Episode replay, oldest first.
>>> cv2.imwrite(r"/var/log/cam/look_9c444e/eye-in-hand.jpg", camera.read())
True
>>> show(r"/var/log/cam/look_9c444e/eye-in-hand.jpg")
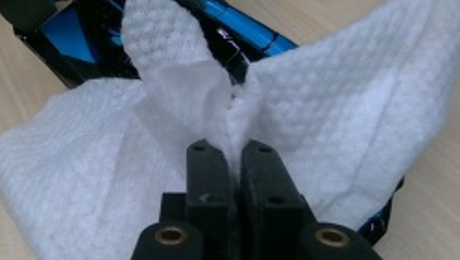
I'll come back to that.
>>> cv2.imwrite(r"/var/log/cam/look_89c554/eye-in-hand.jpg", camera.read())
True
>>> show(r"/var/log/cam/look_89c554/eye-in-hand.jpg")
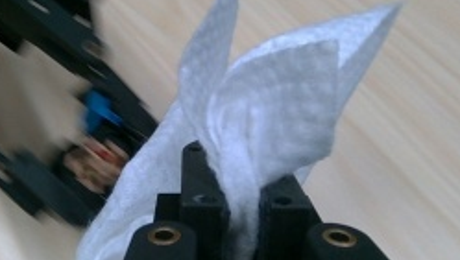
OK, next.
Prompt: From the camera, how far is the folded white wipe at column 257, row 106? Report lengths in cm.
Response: 9.2 centimeters, roughly.

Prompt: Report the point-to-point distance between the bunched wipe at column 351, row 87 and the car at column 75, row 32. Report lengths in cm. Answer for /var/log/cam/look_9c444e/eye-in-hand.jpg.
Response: Around 10.6 centimeters, point to point.

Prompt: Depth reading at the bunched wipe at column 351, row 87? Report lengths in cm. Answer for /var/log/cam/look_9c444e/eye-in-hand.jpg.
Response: Its depth is about 11.7 centimeters.

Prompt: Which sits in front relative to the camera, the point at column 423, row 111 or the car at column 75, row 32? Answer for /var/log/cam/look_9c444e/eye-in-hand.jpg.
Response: The point at column 423, row 111 is closer.

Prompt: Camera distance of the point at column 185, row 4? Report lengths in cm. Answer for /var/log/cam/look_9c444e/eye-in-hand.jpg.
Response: Roughly 16.1 centimeters.

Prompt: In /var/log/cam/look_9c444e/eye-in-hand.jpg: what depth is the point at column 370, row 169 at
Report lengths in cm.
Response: Looks like 11.2 centimeters.

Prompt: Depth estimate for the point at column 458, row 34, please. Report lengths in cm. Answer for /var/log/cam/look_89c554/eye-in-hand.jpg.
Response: Maybe 27.9 centimeters.

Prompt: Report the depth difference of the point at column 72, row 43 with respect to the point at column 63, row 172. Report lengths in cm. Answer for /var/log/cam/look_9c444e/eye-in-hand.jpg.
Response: The point at column 72, row 43 sits 4.3 centimeters further back.

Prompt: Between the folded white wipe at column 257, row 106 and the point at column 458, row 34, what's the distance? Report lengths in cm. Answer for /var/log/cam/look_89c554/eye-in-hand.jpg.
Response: My estimate is 24.2 centimeters.

